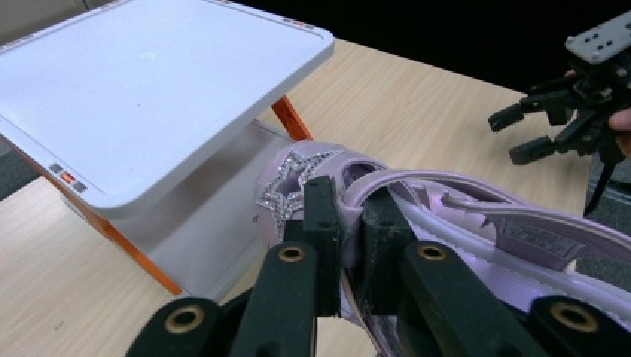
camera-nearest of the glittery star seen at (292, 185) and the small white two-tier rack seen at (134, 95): The glittery star
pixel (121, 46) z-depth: 30 cm
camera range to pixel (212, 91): 25 cm
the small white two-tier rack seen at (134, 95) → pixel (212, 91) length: 6 cm
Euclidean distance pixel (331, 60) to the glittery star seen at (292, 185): 48 cm
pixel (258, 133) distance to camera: 45 cm
